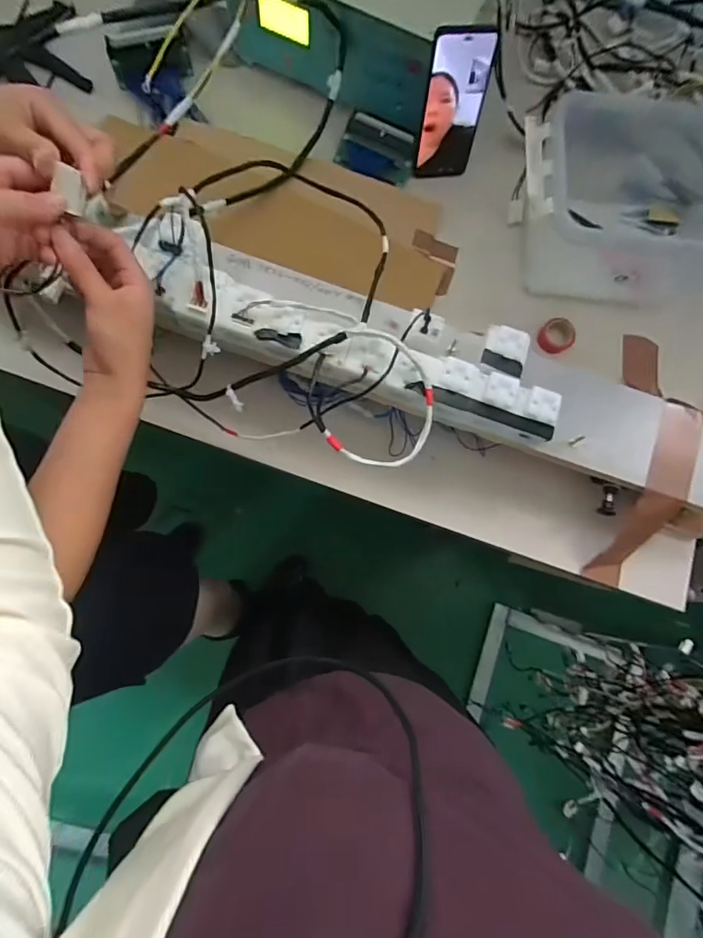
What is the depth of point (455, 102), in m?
0.609
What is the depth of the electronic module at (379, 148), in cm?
67.0
